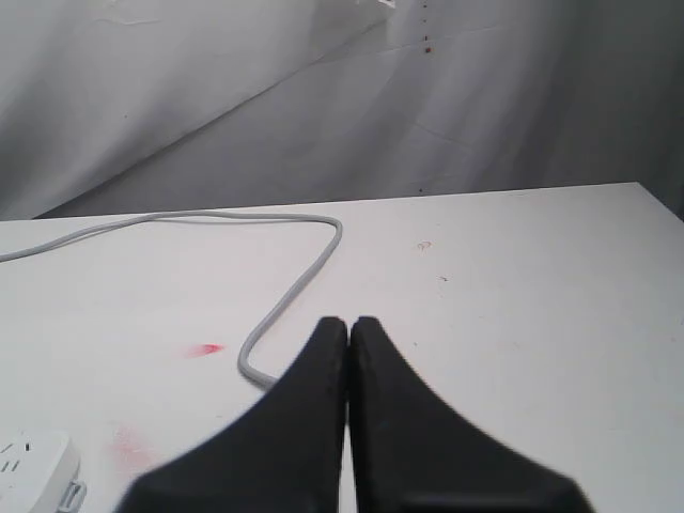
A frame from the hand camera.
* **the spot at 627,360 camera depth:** 15.6 inches
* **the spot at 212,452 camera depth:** 2.5 inches
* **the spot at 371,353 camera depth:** 3.8 inches
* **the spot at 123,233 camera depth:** 26.4 inches
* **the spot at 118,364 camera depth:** 17.4 inches
